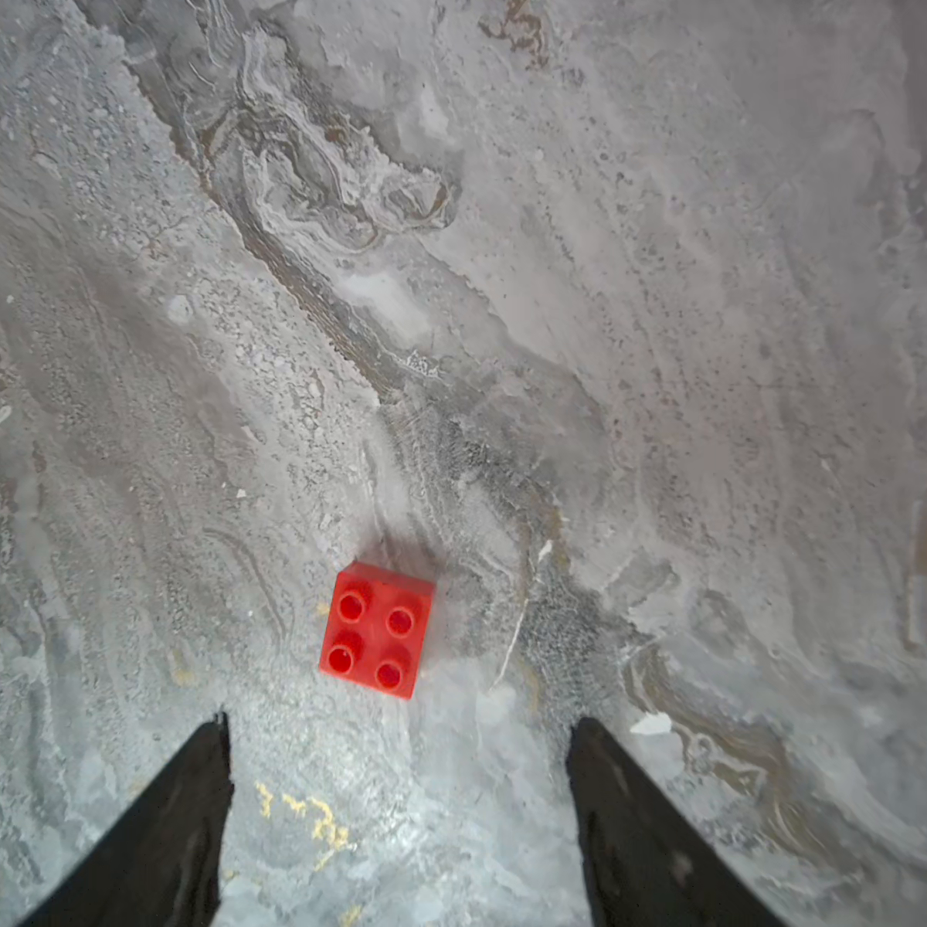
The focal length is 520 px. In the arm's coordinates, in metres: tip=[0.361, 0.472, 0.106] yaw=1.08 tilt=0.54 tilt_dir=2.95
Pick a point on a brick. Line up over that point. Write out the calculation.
Brick: pixel (377, 629)
Spot straight below the gripper: (448, 627)
Offset right in the image ≈ -0.021 m
Offset up in the image ≈ 0.003 m
Image right, in the arm's axes = (cos(yaw), sin(yaw)) = (cos(1.08), sin(1.08)) = (0.471, 0.882)
Image up, in the arm's axes = (-sin(yaw), cos(yaw)) = (-0.882, 0.471)
Move = offset right · image right + offset up · image up = -0.021 · (0.471, 0.882) + 0.003 · (-0.882, 0.471) = (-0.013, -0.017) m
Goal = tip + move = (0.361, 0.472) + (-0.013, -0.017) = (0.348, 0.455) m
Distance to move = √((-0.013)² + (-0.017)²) = 0.021 m
Lined up before the move (within 0.02 m)? 0.021 ≥ 0.02, so no
